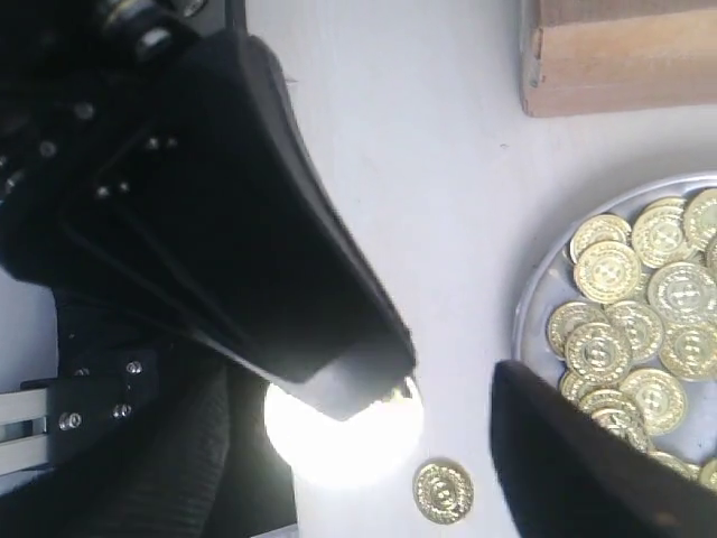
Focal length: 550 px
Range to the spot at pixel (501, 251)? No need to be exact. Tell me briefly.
Looks like 0.33 metres.

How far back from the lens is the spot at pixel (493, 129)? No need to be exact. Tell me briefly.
0.34 metres.

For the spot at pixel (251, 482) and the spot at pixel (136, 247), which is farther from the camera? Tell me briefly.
The spot at pixel (251, 482), I'd say.

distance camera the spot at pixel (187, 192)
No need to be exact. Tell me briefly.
0.08 metres from the camera.

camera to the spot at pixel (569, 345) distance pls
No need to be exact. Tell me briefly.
Roughly 0.30 metres from the viewpoint.

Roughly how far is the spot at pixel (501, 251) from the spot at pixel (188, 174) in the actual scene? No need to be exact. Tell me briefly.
approx 0.27 metres

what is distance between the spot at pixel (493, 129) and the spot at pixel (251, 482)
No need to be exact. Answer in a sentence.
That's roughly 0.27 metres.

